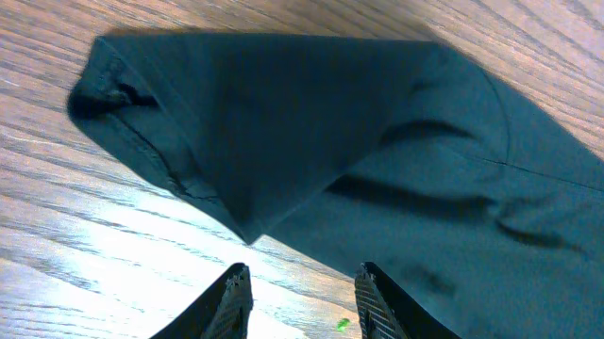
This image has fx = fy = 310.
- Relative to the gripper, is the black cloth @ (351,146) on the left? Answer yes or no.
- no
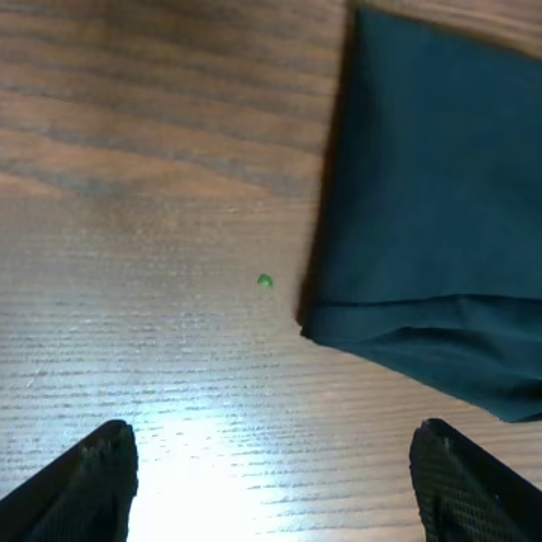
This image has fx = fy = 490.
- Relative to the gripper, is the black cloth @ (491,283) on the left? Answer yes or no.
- no
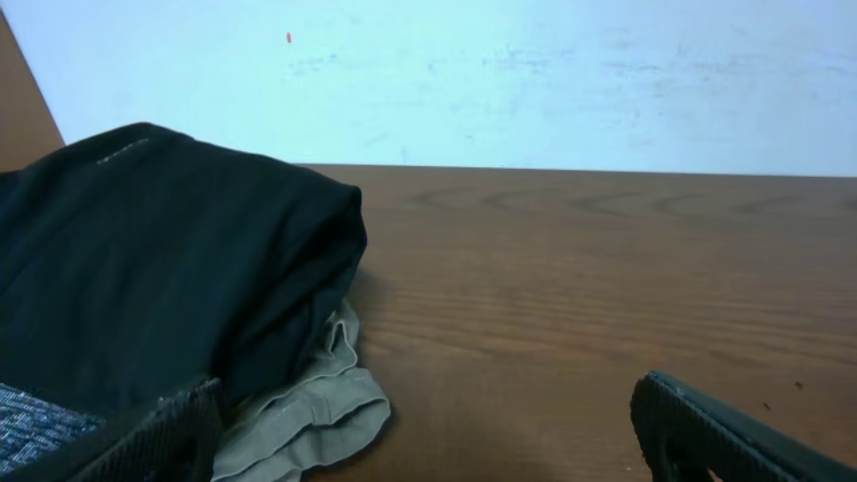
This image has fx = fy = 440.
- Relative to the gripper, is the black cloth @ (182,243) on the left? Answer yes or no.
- yes
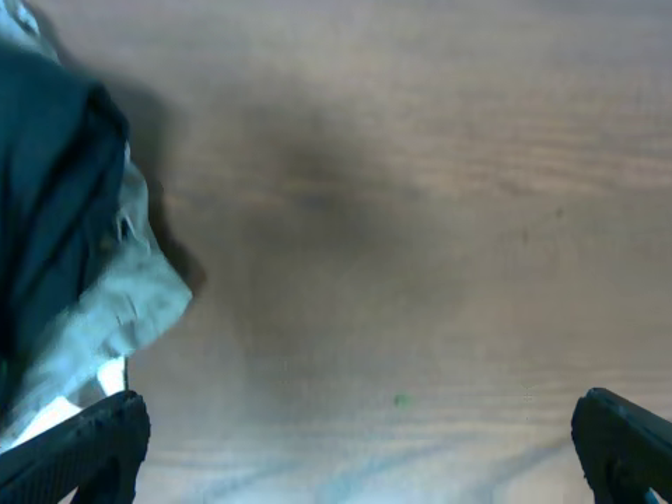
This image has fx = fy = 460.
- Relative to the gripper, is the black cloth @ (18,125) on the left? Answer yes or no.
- yes
